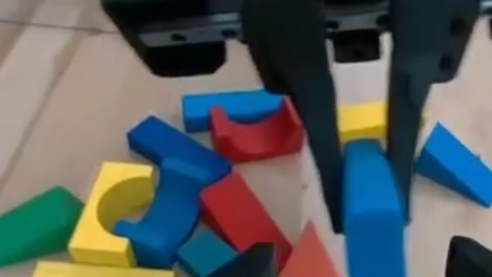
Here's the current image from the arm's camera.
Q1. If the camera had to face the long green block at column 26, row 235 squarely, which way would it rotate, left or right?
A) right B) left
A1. B) left

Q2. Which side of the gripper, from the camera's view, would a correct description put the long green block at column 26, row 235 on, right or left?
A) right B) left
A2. B) left

